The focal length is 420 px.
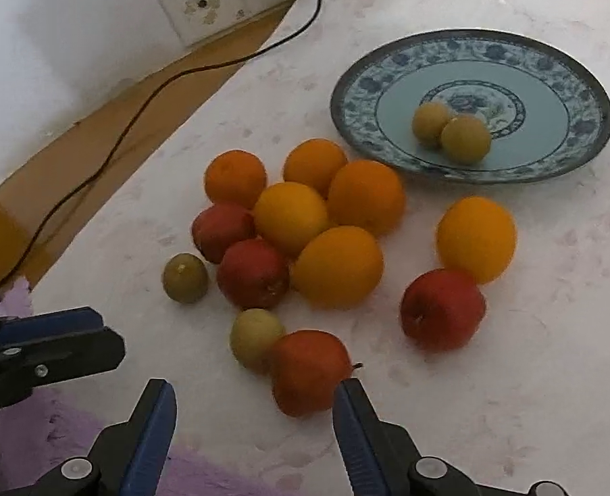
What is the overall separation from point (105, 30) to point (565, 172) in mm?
477

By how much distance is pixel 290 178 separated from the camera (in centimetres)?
21.7

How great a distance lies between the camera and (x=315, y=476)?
0.138 meters

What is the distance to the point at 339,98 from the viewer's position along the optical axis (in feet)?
0.834

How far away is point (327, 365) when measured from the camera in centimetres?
14.0

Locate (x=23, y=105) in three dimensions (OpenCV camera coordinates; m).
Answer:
(-0.337, -0.185, 0.407)

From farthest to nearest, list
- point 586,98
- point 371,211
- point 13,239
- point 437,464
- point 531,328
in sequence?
point 13,239 → point 586,98 → point 371,211 → point 531,328 → point 437,464

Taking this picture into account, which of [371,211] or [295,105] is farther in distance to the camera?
[295,105]

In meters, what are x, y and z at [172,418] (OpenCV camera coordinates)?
(-0.036, 0.047, 0.104)

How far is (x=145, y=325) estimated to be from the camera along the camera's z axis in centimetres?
20.8

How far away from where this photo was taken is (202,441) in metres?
0.158

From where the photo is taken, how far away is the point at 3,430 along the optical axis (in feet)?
0.503

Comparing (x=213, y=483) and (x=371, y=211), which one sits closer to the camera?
(x=213, y=483)

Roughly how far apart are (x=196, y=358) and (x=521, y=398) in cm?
14.3

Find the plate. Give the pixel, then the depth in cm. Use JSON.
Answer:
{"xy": [558, 159], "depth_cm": 18.6}

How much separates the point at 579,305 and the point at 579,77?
16.1cm

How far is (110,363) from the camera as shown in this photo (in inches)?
6.28

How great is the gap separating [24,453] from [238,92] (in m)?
0.313
